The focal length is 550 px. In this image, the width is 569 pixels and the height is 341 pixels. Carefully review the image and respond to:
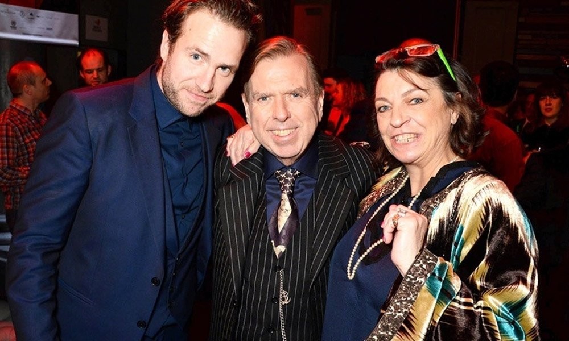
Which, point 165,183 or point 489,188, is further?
point 165,183

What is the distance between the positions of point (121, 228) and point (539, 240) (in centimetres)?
318

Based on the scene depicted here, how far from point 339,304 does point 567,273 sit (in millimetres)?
4557

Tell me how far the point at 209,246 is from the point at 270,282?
34 cm

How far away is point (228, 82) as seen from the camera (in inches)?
81.3

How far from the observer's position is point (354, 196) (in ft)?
6.98

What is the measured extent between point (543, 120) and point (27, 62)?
4667mm

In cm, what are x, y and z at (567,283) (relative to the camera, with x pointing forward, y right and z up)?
(546, 282, -113)

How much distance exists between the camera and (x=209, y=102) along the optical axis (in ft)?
6.68

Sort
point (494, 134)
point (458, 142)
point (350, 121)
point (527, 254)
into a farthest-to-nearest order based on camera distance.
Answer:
point (350, 121)
point (494, 134)
point (458, 142)
point (527, 254)

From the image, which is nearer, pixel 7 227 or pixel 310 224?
pixel 310 224

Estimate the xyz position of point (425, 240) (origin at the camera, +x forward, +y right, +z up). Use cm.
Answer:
(167, 43, -21)

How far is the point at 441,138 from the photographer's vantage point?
1.84 metres

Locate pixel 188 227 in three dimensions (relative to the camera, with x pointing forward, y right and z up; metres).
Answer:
(2.09, -0.37, -0.22)

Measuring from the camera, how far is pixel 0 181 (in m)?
4.26

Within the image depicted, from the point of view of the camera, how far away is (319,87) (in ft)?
7.27

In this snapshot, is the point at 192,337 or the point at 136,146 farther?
the point at 192,337

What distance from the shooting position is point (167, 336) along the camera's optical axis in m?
2.09

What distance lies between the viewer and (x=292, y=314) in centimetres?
201

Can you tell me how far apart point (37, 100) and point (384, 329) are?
3.96m

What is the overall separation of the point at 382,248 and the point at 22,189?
3479 millimetres

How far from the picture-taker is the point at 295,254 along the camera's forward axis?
2039 millimetres

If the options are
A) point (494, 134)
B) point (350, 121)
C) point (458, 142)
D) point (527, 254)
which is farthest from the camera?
point (350, 121)
